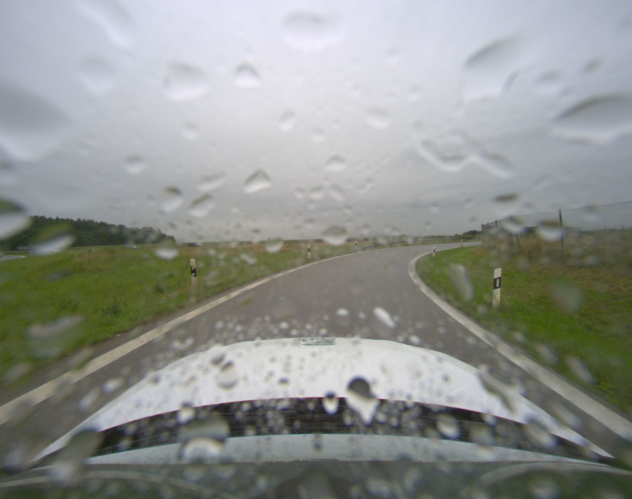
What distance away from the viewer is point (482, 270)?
1143 cm

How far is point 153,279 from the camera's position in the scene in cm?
977

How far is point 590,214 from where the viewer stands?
7304mm

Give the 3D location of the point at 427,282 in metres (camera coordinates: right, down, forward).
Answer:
(3.88, 1.14, 9.25)

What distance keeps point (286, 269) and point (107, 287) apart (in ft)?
21.7

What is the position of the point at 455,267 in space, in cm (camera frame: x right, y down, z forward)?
(733, 91, 1393)

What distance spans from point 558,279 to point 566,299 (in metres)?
1.51

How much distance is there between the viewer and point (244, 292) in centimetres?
728

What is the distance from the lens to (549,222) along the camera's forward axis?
9.01 meters

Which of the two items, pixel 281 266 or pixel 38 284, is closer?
pixel 38 284

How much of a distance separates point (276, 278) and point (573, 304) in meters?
7.87

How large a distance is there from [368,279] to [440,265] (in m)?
6.09

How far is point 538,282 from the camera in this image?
25.4 ft

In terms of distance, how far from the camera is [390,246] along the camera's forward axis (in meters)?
30.7

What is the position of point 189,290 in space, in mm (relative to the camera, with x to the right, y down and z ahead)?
(-3442, 1103, 7022)

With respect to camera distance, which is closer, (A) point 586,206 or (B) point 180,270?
(A) point 586,206

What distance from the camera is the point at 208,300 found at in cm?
654

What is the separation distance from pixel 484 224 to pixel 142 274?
69.5 ft

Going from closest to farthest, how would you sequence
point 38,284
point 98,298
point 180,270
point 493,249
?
point 98,298 < point 38,284 < point 180,270 < point 493,249

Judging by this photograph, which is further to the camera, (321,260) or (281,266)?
(321,260)

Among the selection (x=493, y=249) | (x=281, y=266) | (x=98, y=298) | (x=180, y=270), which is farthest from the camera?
(x=493, y=249)

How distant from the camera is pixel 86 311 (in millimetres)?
5894

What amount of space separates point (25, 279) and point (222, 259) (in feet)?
27.1
